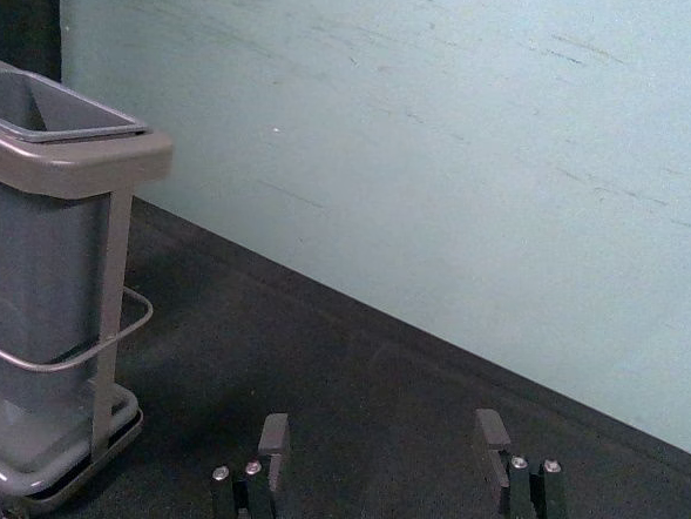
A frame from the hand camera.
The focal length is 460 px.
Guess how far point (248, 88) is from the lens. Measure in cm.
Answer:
70.4 cm
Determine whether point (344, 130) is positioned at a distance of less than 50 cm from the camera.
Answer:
No
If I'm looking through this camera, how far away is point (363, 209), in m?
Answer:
0.717 m
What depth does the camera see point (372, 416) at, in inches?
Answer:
12.2 in
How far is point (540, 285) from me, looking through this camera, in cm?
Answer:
67.2 cm
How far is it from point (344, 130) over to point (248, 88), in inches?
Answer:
6.5 in
